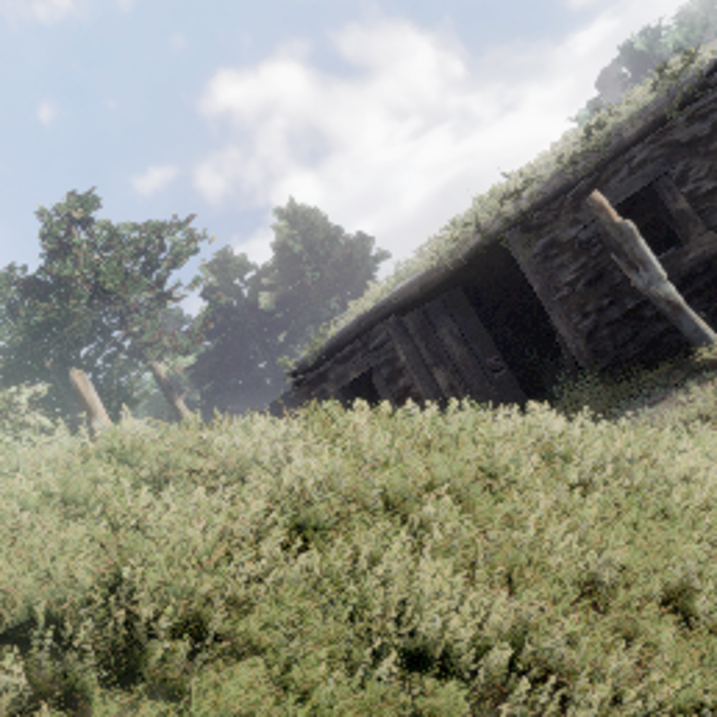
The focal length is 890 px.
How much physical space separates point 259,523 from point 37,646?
96cm

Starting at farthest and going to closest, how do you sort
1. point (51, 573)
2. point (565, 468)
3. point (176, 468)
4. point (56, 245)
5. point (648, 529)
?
point (56, 245)
point (565, 468)
point (648, 529)
point (176, 468)
point (51, 573)

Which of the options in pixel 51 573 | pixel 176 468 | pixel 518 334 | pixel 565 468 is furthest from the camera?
pixel 518 334

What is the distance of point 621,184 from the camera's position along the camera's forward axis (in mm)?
12180

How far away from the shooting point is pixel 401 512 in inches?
140

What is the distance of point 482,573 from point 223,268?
171 ft

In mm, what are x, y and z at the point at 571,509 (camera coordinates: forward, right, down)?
(4071, 851, 633)

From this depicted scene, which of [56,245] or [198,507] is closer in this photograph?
[198,507]

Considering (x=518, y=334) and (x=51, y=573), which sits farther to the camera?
(x=518, y=334)

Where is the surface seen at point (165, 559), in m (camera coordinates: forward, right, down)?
(2.80, -0.63, 0.64)

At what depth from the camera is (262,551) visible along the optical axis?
312 cm

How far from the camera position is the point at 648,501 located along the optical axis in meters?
4.41

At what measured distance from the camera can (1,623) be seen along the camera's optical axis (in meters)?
2.45

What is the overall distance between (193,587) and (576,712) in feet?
3.85

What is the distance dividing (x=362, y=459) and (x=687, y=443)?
2493 mm

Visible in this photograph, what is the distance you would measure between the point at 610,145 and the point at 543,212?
4.21 feet

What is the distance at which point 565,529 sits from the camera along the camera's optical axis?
12.4 feet

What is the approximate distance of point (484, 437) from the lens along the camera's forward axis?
178 inches

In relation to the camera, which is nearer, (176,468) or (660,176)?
(176,468)

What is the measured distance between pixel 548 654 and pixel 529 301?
18565mm

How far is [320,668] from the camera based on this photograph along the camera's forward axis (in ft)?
8.75

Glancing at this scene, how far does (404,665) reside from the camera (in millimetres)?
2840

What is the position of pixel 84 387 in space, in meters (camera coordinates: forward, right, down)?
(15.32, -4.95, 0.53)
